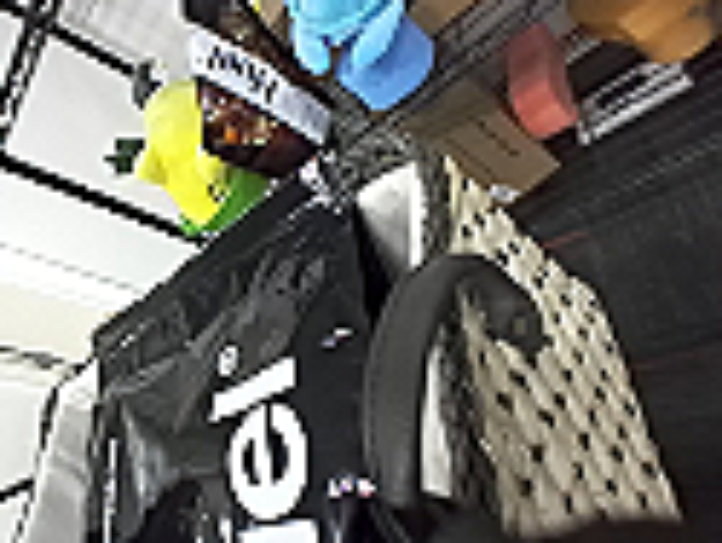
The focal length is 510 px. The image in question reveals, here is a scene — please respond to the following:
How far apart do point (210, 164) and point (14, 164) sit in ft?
0.977

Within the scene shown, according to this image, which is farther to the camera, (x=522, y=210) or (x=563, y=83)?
(x=522, y=210)

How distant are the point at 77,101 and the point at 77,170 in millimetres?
226

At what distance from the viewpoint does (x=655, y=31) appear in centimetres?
78.7

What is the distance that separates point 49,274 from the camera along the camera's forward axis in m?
1.635

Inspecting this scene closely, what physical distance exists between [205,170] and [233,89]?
0.147m

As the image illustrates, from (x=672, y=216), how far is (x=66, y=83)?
48.64 inches

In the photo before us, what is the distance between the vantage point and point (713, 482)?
0.798m

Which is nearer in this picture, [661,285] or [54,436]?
[54,436]

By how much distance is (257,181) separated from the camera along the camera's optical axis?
0.843 m

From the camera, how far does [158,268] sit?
1720 mm

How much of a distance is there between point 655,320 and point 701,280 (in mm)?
95

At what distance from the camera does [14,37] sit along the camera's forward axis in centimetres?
92.6

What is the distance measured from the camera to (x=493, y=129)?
808 millimetres

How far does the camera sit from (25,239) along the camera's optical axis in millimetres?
1493

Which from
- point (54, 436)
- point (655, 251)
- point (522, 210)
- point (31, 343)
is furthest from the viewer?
point (31, 343)

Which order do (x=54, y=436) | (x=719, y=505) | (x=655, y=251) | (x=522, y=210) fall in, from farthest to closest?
(x=522, y=210), (x=655, y=251), (x=719, y=505), (x=54, y=436)

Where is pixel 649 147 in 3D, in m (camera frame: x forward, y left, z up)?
(1.027, -0.550, 0.238)

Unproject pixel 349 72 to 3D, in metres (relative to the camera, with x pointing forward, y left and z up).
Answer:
(0.625, 0.016, 0.246)

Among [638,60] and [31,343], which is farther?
[31,343]

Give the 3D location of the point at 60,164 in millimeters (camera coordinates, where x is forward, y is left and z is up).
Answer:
(1213, 764, 273)

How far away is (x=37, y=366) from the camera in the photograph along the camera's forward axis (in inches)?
103.10

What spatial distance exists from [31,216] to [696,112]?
165.0cm
